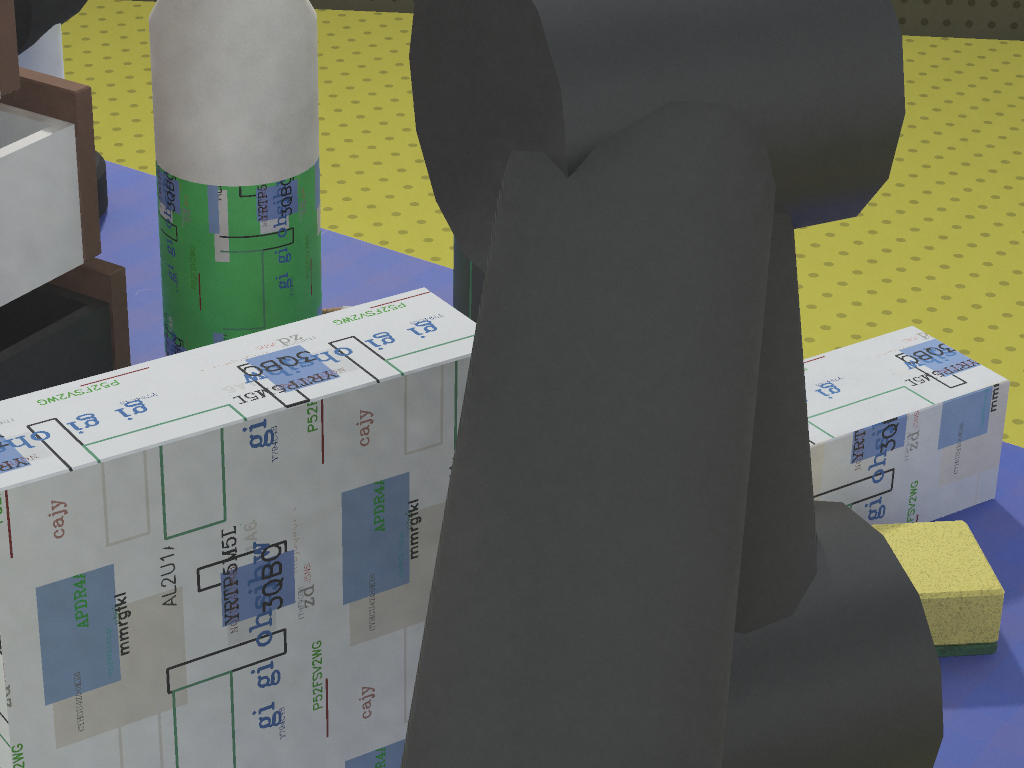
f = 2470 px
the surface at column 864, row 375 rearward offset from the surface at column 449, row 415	0.4 m.
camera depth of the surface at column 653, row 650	0.6 m.
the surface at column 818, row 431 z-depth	1.2 m.
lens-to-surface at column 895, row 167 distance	3.7 m.
